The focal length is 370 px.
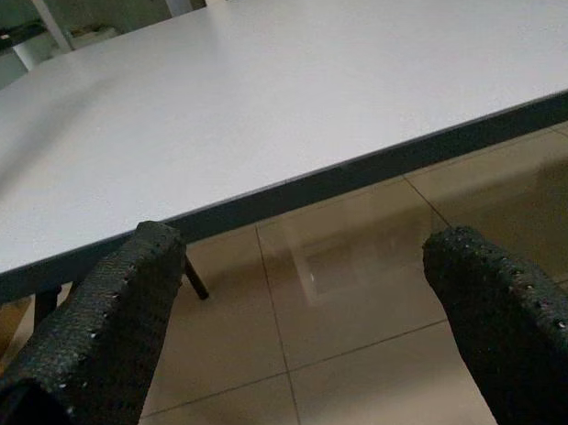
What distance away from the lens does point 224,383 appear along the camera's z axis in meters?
0.864

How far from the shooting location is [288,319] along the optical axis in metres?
0.954

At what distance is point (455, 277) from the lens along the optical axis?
0.291 ft

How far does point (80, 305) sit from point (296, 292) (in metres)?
0.975

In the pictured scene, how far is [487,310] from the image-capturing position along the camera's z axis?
0.077 m

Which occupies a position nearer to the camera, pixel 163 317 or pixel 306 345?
pixel 163 317

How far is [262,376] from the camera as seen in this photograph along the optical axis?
85.3cm

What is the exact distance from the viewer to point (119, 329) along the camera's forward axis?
64 mm

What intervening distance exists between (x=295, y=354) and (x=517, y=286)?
2.848ft

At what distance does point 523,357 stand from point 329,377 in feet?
2.698

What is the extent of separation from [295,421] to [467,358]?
2.582ft

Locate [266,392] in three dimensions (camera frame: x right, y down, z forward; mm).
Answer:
(-40, 402, 824)

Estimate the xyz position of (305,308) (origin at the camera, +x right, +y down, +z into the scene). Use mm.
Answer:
(54, 250, 968)

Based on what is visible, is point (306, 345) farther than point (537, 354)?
Yes

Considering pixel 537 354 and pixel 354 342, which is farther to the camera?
pixel 354 342

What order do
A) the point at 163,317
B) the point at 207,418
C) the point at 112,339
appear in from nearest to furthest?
the point at 112,339 < the point at 163,317 < the point at 207,418

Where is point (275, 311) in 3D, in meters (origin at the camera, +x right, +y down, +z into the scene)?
(-0.023, 0.264, 0.983)

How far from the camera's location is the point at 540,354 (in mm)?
63

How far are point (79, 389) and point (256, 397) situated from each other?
0.855 m

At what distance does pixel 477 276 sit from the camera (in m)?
0.080

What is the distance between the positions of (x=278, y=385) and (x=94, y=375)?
2.800 ft

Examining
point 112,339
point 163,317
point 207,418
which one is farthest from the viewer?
point 207,418

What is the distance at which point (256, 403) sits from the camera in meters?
0.809
